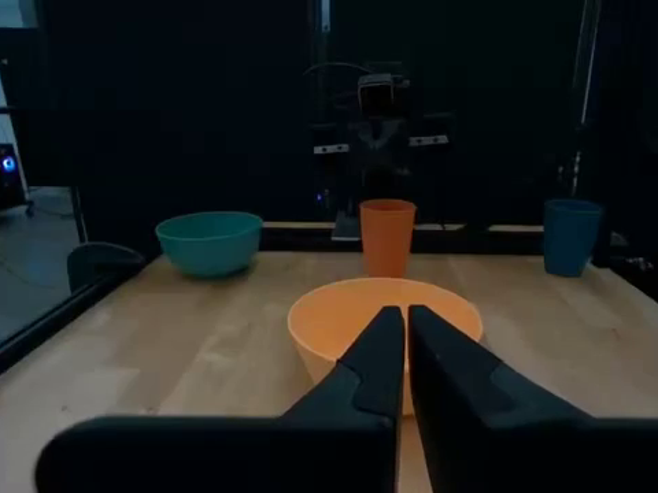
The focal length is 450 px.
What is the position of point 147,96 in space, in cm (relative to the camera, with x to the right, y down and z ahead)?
(-39.8, -33.1, 100.8)

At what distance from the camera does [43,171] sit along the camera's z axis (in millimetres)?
3797

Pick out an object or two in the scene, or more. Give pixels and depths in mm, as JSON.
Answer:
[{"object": "yellow-orange bowl", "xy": [336, 321], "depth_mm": 406}]

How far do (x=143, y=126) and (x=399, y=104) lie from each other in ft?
2.249

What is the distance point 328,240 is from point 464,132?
0.416 meters

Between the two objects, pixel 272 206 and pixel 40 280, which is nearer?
pixel 272 206

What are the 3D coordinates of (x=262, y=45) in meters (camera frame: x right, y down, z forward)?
(-0.139, -0.425, 0.953)

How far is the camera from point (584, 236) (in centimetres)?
60.3

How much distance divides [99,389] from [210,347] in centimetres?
10.6

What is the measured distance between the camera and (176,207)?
1.059 metres

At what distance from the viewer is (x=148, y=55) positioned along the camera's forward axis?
98.6 centimetres

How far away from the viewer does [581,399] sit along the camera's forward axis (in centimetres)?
36.5

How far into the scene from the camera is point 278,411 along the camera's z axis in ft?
1.208

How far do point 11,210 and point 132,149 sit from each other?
12.994 feet

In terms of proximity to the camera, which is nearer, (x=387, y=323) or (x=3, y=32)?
(x=387, y=323)

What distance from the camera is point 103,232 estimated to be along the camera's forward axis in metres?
1.101

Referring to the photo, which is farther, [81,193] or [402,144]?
[81,193]

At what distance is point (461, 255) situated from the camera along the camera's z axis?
0.724 m
